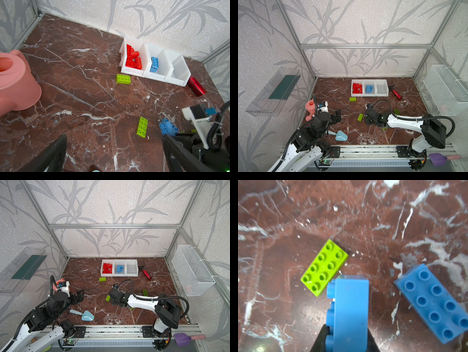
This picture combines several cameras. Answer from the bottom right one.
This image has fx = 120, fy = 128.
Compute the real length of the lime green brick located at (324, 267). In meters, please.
Around 0.06 m long.
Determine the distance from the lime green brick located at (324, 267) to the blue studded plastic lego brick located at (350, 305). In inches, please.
~4 in
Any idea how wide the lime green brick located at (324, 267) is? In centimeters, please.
My estimate is 3 cm.
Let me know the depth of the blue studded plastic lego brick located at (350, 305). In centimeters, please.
7 cm, roughly.
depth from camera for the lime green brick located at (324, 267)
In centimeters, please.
I'd say 15 cm.
